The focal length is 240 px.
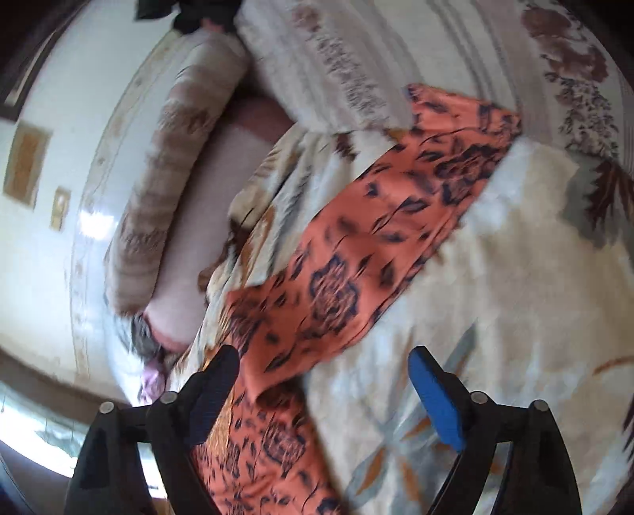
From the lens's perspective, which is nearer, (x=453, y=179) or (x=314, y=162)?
(x=453, y=179)

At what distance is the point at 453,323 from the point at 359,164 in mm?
222

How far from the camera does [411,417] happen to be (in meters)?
0.14

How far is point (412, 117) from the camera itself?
22.9cm

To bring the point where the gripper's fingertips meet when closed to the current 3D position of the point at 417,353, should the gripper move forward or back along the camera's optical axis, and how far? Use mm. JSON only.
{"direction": "back", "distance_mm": 32}

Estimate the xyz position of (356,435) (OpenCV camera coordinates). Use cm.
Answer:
(2.8, 12.6, 16.6)

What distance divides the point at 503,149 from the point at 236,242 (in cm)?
47.9

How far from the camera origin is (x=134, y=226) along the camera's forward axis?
1.312 ft

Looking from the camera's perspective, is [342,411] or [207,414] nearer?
[207,414]

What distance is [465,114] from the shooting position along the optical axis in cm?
16.6

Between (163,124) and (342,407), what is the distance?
564 millimetres

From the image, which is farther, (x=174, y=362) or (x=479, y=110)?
(x=174, y=362)

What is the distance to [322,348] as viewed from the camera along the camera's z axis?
0.715 feet

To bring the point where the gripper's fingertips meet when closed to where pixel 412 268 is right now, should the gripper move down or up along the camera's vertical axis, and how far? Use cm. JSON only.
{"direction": "up", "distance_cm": 4.5}

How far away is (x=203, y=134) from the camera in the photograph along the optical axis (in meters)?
0.40

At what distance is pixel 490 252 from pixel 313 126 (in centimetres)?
40.8

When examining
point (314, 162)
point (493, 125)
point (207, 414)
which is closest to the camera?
point (207, 414)

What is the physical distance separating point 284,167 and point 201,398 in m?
0.46

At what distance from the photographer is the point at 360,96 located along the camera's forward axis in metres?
0.26

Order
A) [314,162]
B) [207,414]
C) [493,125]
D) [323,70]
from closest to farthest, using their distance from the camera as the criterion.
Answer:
[207,414], [493,125], [323,70], [314,162]

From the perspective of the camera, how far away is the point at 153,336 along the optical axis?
65.9cm

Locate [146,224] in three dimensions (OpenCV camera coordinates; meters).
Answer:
(-0.375, -0.117, 0.412)

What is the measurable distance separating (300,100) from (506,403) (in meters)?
0.49

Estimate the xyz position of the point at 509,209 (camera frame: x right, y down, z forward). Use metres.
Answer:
(0.129, -0.048, 0.125)

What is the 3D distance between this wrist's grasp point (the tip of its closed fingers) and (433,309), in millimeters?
83

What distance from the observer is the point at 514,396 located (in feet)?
0.30

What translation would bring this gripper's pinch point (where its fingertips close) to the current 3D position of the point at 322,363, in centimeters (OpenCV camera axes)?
(0.0, 4.5, 9.8)
